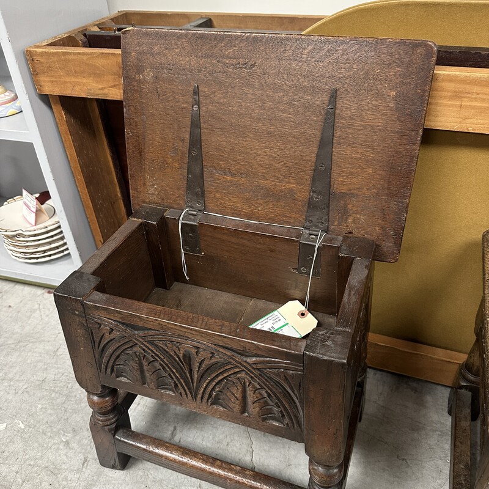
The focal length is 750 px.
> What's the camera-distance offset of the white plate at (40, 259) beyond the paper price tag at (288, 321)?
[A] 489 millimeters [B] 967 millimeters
[A] 489 millimeters
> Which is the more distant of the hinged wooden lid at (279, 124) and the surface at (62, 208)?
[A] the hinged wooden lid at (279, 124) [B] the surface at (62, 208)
[B] the surface at (62, 208)
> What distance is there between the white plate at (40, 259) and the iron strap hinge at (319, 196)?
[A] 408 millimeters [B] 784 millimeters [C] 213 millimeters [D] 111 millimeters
[B] 784 millimeters
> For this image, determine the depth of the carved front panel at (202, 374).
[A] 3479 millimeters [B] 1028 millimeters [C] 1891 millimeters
[B] 1028 millimeters
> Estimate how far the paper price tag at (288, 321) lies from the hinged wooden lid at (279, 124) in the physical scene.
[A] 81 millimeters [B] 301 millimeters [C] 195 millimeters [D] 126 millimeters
[B] 301 millimeters
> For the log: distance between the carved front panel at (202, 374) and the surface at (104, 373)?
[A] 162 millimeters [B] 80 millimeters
[A] 162 millimeters
